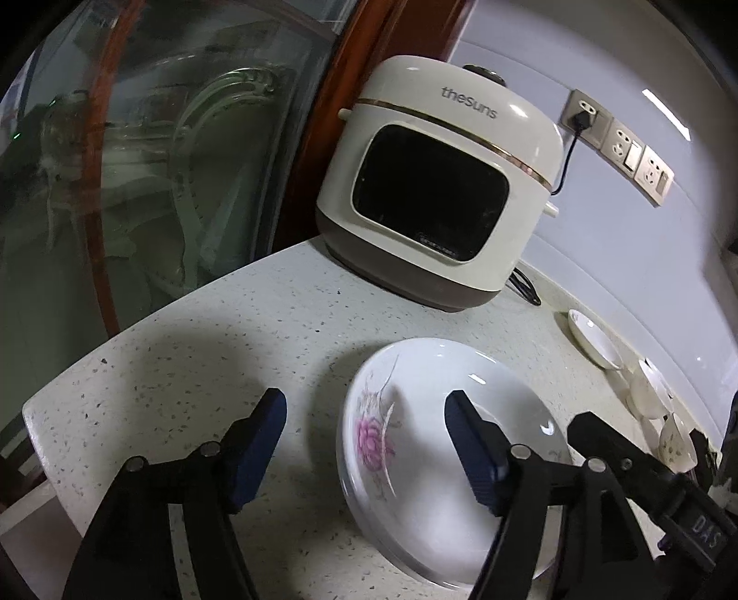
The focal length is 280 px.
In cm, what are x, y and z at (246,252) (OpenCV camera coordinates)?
(-22.6, -12.6, 50.5)

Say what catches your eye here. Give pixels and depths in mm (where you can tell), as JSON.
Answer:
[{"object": "glass cabinet door", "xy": [137, 161]}, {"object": "rice cooker", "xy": [438, 184], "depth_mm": 184}, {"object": "speckled table", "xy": [276, 332], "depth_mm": 176}, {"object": "wall socket", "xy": [599, 129]}]

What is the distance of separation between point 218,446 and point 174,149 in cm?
61.9

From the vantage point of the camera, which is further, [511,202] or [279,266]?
[279,266]

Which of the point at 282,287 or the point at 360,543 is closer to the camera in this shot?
the point at 360,543

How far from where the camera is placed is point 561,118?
30.4 centimetres

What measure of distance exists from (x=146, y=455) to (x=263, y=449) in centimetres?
6.4

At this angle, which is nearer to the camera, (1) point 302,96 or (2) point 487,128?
(2) point 487,128

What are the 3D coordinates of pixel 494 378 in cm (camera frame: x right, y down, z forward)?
(8.8, 4.0, 17.3)

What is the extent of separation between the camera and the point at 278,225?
423 millimetres

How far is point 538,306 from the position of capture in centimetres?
42.2

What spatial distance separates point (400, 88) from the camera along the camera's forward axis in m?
0.165

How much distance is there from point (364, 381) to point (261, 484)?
0.067 meters

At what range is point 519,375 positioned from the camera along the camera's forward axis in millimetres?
238

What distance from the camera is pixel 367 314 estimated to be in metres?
0.228

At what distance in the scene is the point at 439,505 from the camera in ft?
0.382

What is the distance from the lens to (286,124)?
0.338 meters

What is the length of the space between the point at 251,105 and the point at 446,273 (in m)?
0.536
